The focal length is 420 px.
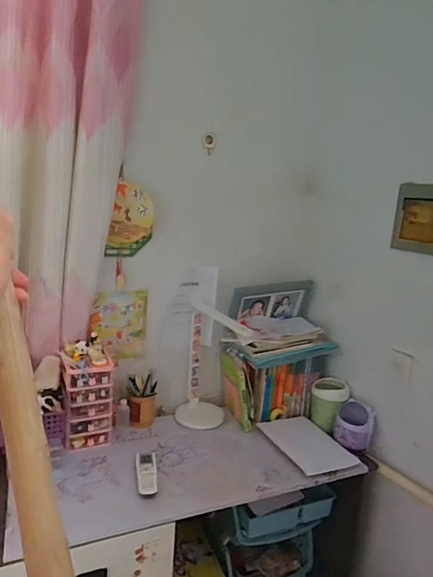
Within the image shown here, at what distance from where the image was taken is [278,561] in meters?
1.507

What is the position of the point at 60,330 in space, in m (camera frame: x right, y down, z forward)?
(-0.474, 0.127, 1.274)

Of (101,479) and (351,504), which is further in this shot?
(351,504)

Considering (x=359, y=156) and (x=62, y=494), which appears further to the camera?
(x=359, y=156)

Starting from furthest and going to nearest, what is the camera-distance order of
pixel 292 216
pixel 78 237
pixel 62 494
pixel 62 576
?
1. pixel 292 216
2. pixel 78 237
3. pixel 62 494
4. pixel 62 576

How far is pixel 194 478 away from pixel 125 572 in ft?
0.879

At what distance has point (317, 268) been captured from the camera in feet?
5.535

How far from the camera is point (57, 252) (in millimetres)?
1200

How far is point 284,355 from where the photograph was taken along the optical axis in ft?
4.772

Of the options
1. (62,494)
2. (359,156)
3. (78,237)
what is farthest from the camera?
(359,156)

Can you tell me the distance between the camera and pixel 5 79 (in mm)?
1018

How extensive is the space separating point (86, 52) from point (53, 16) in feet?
0.343

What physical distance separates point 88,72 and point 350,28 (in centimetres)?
93.8

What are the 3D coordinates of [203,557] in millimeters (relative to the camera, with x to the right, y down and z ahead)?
(-45, 935, 1455)

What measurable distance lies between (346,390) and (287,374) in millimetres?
213

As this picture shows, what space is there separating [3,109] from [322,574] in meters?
1.845

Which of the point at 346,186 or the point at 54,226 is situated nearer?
the point at 54,226

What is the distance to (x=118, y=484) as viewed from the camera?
1100 millimetres

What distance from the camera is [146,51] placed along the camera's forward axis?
1381mm

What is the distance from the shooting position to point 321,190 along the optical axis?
5.177 ft

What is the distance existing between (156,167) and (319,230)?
65.9 cm

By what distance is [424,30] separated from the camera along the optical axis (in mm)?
1243

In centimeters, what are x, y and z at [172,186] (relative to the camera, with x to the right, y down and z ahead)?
(-15.8, -37.1, 151.9)
